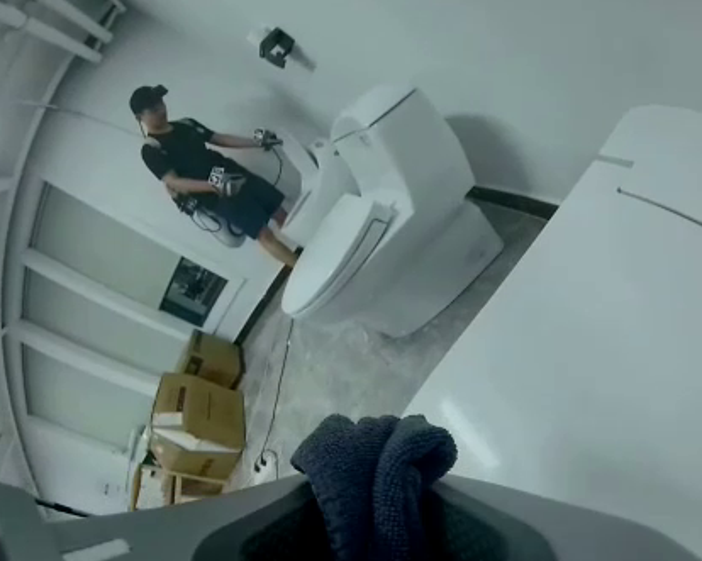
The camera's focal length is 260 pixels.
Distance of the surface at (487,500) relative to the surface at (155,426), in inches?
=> about 73.6 in
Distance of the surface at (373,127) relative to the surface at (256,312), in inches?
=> about 95.9 in
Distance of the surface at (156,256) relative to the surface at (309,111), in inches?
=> about 80.9 in
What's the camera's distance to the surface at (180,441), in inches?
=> about 49.5 in
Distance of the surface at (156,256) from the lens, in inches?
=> about 95.6 in
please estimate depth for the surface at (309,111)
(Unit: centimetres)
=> about 168.0 cm
